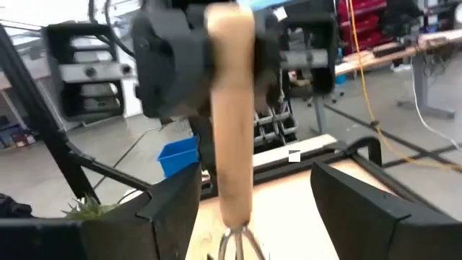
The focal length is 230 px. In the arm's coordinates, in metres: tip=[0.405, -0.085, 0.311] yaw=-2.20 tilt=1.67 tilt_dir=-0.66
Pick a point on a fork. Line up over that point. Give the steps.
Fork: at (231, 115)
Spot straight below the gripper: (254, 170)
Error right in the picture ≈ -0.003 m
Error up in the picture ≈ -0.012 m, after correcting for the viewing angle (in raw pixels, the point is above the landing spot)
Picture right, in the arm's axes = (cos(yaw), sin(yaw)) = (cos(-2.20), sin(-2.20)) = (-0.589, -0.808)
Picture up, in the arm's axes = (-sin(yaw), cos(yaw)) = (0.808, -0.589)
Move = error right · picture right + error up · picture up = -0.003 · (-0.589, -0.808) + (-0.012) · (0.808, -0.589) = (-0.008, 0.009) m
Goal = tip + move = (0.405, -0.085) + (-0.008, 0.009) = (0.397, -0.076) m
Distance to move = √((-0.008)² + 0.009²) = 0.012 m
Lined up before moving (within 0.02 m)? 0.012 < 0.02, so yes
